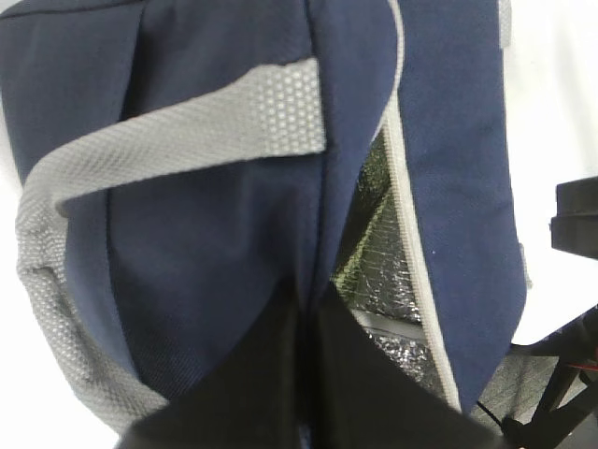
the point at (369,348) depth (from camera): 8.5 centimetres
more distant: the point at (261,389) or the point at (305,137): the point at (305,137)
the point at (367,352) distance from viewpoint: 8.3 centimetres
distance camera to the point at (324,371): 8.0 centimetres
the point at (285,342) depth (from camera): 8.6 centimetres
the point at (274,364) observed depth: 7.8 centimetres
